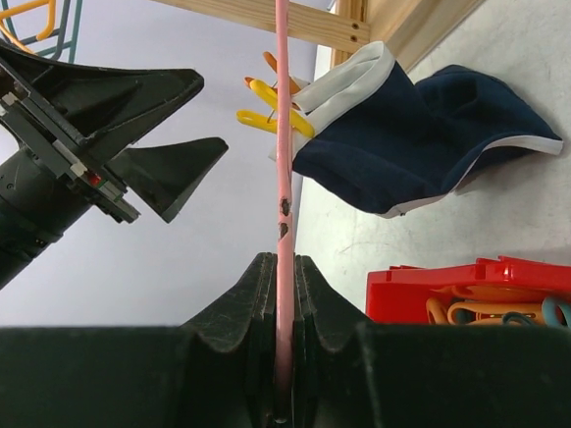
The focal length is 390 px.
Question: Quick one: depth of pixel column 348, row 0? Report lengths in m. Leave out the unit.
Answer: 0.593

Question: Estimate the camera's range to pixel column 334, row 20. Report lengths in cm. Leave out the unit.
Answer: 56.1

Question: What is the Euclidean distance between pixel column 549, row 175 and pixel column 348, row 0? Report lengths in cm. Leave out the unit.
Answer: 47.1

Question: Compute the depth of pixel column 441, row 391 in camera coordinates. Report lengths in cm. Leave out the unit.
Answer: 3.0

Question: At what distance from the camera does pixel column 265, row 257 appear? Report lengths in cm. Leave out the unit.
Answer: 13.7

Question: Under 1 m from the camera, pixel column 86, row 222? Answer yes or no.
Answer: yes

